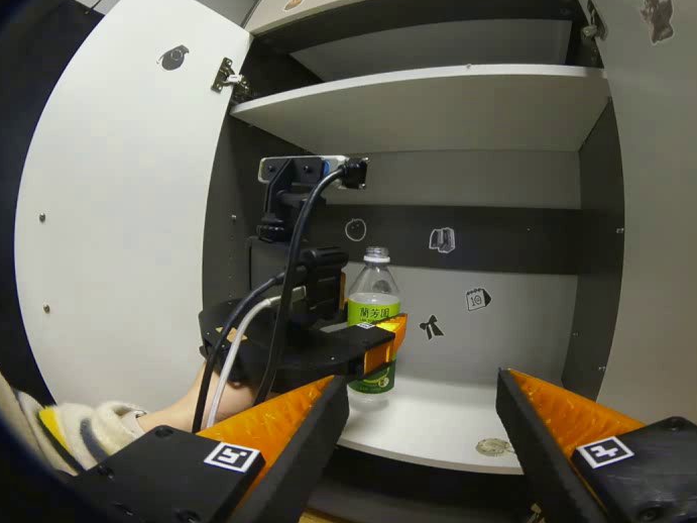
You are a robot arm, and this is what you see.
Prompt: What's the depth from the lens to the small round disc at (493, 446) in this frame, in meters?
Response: 0.288 m, roughly.

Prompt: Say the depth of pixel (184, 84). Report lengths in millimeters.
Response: Maybe 315 mm.

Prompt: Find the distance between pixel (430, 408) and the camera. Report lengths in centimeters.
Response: Around 40.2 cm.

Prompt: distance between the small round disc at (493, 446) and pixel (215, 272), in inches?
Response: My estimate is 17.0 in.

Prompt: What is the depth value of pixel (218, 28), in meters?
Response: Roughly 0.318 m from the viewpoint.

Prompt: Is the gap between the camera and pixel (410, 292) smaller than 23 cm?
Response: No

